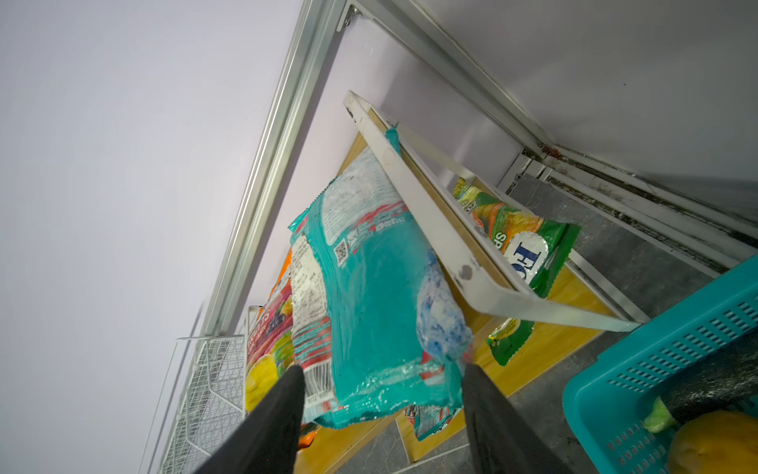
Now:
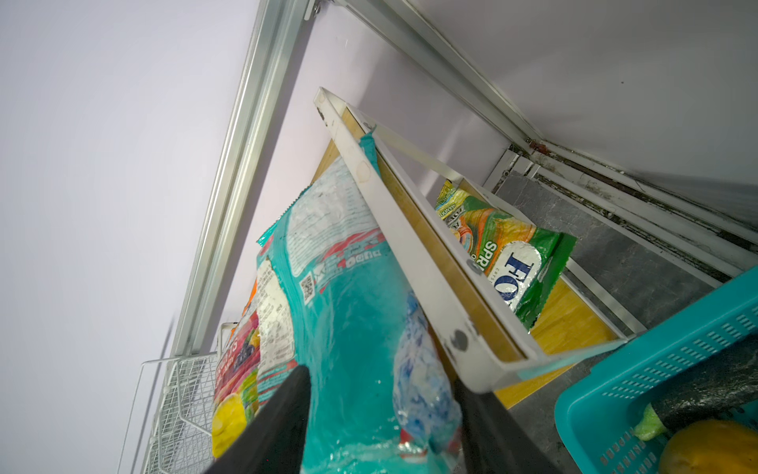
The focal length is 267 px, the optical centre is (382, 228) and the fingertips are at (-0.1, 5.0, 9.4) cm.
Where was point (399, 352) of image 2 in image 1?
[421, 291]
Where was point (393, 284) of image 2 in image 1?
[415, 243]
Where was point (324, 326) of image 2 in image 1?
[357, 279]
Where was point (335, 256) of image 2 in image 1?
[366, 223]
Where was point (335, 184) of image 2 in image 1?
[365, 168]
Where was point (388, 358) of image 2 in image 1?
[412, 296]
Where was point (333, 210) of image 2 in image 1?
[363, 188]
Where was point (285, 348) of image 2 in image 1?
[318, 309]
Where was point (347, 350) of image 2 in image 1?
[377, 294]
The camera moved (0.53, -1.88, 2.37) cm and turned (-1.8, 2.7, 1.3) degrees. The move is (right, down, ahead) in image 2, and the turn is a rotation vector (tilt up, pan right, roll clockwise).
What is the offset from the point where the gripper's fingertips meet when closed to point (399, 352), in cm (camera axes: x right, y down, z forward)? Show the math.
Same point in image 1: (421, 291)
Lens distortion: small
With the camera's turn undone = (421, 291) rotated by (1.8, -2.7, -1.3) degrees = (409, 281)
Parallax in y = 281 - 352 = -71 px
Pixels from centre = 281 - 228 = 53 px
Depth = (focal length * move down - pixels from centre * move ahead) / parallax = (267 * (-1.88) - 53 * 2.37) / (-71) = (-501.96 - 125.61) / (-71) = -627.57 / (-71) = 8.8 cm
Right of the camera ≈ 0.6 cm
Down from the camera ≈ 3.9 cm
Offset = (right, down, depth) - fingertips = (0.6, 3.9, 8.8) - (-0.1, 5.0, 9.4) = (0.7, -1.1, -0.6) cm
Between the fingers? maybe
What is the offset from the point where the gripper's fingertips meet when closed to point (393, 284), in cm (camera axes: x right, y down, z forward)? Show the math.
Same point in image 1: (415, 243)
Lens distortion: small
With the camera's turn undone = (415, 243) rotated by (1.8, -2.7, -1.3) degrees = (402, 234)
Parallax in y = 234 - 284 = -50 px
Pixels from centre = 234 - 228 = 6 px
Depth = (focal length * move down - pixels from centre * move ahead) / parallax = (267 * (-1.88) - 6 * 2.37) / (-50) = (-501.96 - 14.22) / (-50) = -516.18 / (-50) = 10.3 cm
Right of the camera ≈ 0.4 cm
Down from the camera ≈ 2.0 cm
Offset = (right, down, depth) - fingertips = (0.4, 2.0, 10.3) - (-0.1, 5.0, 9.4) = (0.5, -3.0, 0.9) cm
Between the fingers? no
